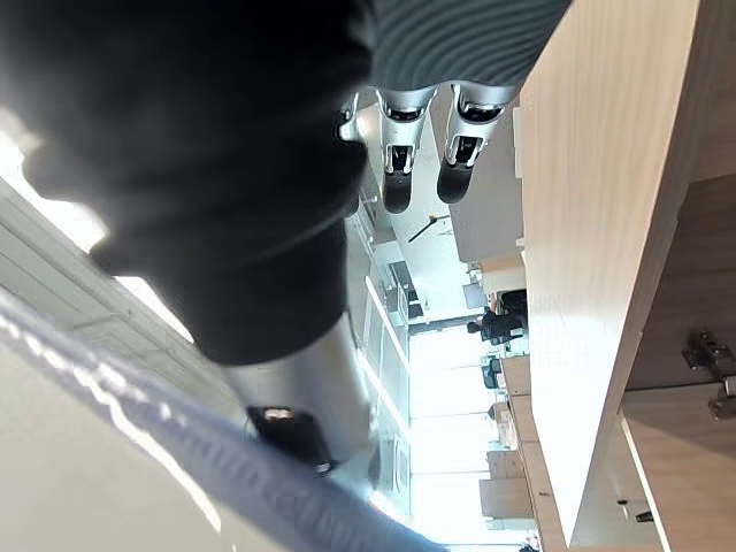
**The point at (313, 510) — depth?
A. 0.226 m B. 0.137 m C. 0.083 m**
C. 0.083 m

**The point at (441, 69) — depth?
A. 0.130 m B. 0.044 m C. 0.076 m D. 0.223 m**
C. 0.076 m

**The point at (604, 311) — depth?
A. 0.604 m B. 0.299 m**
B. 0.299 m

**The point at (389, 39) — depth?
A. 0.041 m B. 0.068 m**
B. 0.068 m

